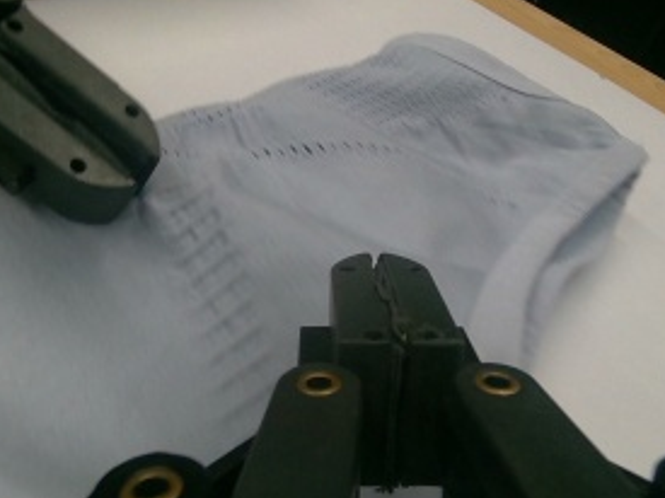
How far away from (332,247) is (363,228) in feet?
0.06

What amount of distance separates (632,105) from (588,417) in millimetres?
221

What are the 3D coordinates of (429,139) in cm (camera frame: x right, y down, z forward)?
(3.6, -4.0, 19.5)

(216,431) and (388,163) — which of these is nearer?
(216,431)

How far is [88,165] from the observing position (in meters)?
0.12

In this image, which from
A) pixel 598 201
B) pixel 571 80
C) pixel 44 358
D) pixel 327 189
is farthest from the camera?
pixel 571 80

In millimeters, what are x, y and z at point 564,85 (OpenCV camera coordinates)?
(137, -96, 312)

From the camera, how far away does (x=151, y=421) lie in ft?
0.30

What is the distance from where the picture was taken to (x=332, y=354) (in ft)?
0.26

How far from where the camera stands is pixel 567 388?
0.17m

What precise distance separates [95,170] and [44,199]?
19 millimetres

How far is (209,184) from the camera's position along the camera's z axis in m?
0.13

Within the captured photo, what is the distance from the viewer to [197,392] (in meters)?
0.10

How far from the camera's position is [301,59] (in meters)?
0.28

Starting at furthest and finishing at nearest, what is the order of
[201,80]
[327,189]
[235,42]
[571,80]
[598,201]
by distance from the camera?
[571,80] > [235,42] > [201,80] > [598,201] > [327,189]

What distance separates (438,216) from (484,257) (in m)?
0.02

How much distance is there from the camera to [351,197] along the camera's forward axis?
6.05 inches

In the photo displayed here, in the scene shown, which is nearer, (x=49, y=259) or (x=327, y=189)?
(x=49, y=259)

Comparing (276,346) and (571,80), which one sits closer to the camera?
(276,346)

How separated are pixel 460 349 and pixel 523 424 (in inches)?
0.62

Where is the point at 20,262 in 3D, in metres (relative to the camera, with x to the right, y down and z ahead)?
(-0.059, 0.003, 0.099)

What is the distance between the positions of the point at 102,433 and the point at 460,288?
0.310 feet

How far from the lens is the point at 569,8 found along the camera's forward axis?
5.550 feet
